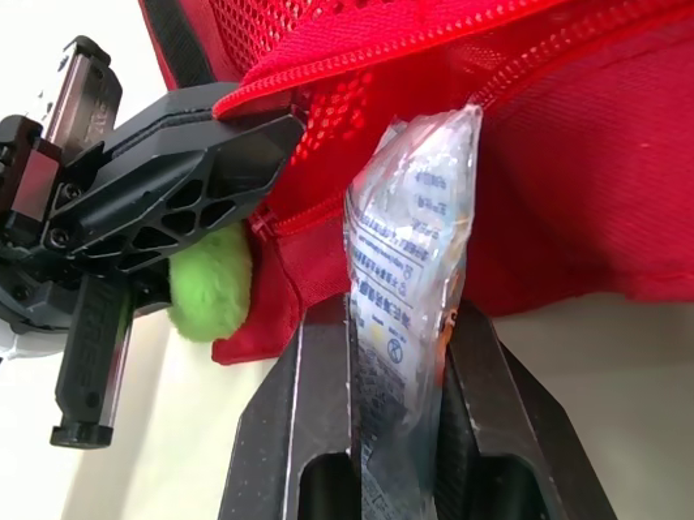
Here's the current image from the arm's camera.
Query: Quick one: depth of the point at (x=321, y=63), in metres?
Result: Maybe 0.095 metres.
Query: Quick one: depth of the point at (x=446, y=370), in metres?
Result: Maybe 0.067 metres.
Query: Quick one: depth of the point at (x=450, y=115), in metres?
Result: Maybe 0.074 metres.
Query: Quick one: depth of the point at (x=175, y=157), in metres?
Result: Maybe 0.108 metres.
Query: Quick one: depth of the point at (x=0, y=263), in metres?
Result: Maybe 0.131 metres.
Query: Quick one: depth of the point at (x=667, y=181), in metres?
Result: Maybe 0.071 metres.
